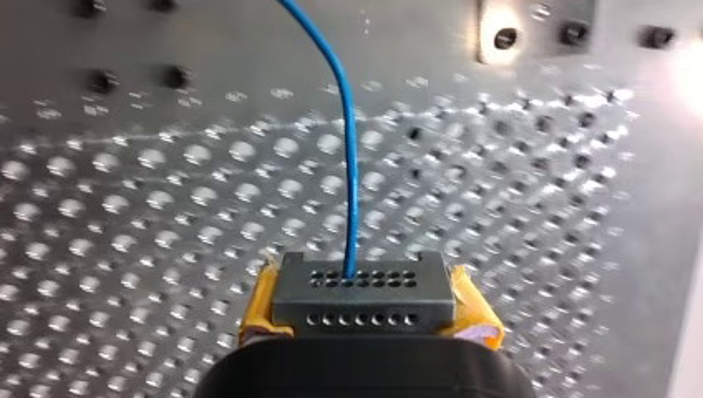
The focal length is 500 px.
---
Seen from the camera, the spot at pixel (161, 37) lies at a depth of 0.21m.
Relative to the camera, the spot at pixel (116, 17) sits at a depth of 0.20m.
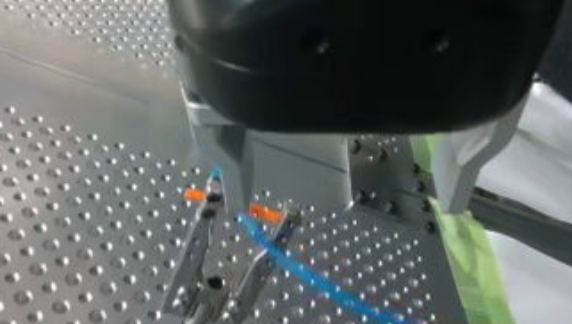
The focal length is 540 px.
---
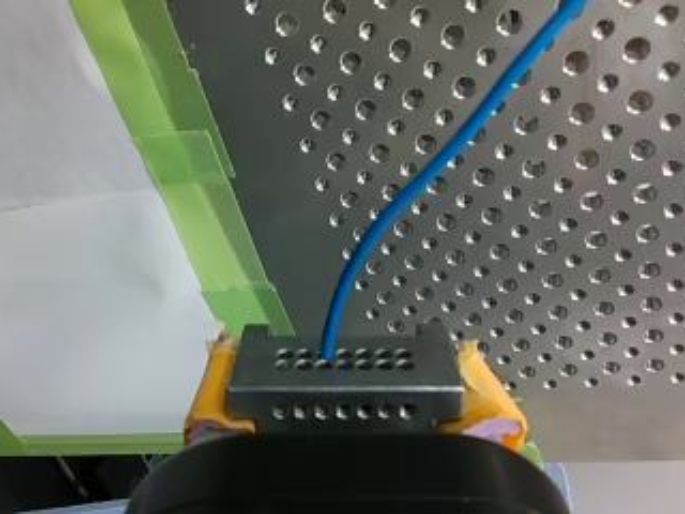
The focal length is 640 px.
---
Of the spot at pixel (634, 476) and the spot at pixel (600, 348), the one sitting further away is the spot at pixel (634, 476).
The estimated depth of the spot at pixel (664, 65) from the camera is 0.23m.
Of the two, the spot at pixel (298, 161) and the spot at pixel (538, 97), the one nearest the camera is the spot at pixel (538, 97).
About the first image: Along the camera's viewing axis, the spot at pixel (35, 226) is 0.23m out.
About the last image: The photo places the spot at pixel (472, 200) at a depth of 0.29m.
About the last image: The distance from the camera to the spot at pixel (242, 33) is 0.26m.
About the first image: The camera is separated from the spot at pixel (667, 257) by 0.26m.
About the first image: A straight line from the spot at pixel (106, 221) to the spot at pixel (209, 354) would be 0.09m long.
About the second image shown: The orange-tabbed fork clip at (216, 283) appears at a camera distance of 0.20m.
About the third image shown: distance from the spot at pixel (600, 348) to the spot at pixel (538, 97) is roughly 0.14m
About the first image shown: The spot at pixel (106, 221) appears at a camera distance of 0.23m.
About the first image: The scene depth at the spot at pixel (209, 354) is 0.26m.
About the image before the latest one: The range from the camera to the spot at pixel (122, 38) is 0.54m.
